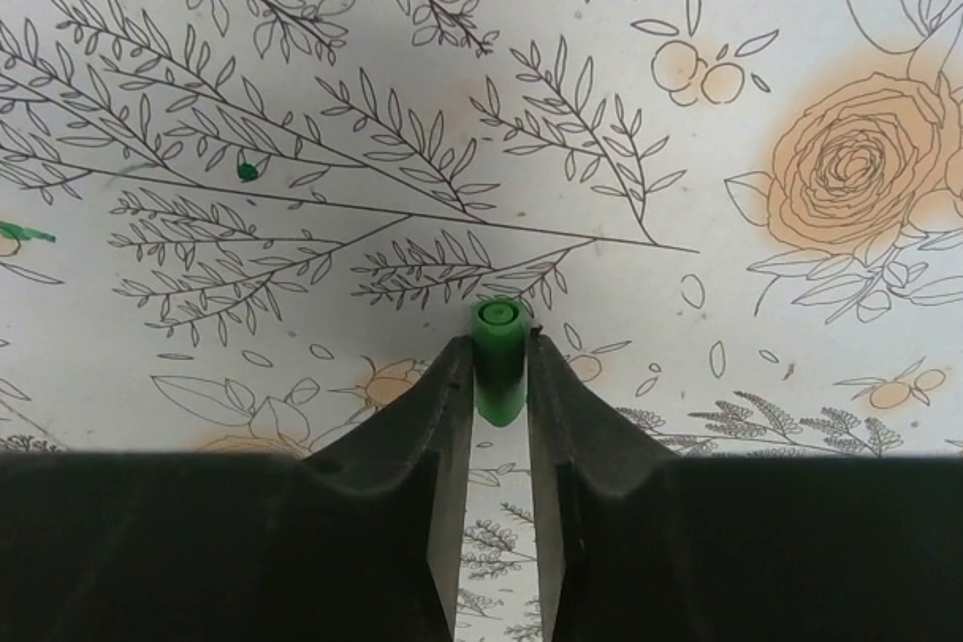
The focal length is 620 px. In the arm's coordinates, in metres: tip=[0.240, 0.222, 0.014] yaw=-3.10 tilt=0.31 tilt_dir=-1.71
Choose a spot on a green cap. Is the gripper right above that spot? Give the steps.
Green cap: pixel (499, 325)
Going straight down, the gripper lands at: (500, 348)
Gap right in the image: about 0.000 m
Gap up in the image: about 0.009 m
Image right, in the arm's axes = (cos(yaw), sin(yaw)) = (cos(-3.10), sin(-3.10)) = (-0.999, -0.042)
Image up, in the arm's axes = (-sin(yaw), cos(yaw)) = (0.042, -0.999)
Move = gap right * image right + gap up * image up = 0.000 * (-0.999, -0.042) + 0.009 * (0.042, -0.999) = (0.000, -0.009) m
New position = tip + move = (0.240, 0.222) + (0.000, -0.009) = (0.240, 0.213) m
Distance to move = sqrt(0.000^2 + (-0.009)^2) = 0.009 m
Lined up (within 0.02 m)? 0.009 < 0.02, so yes
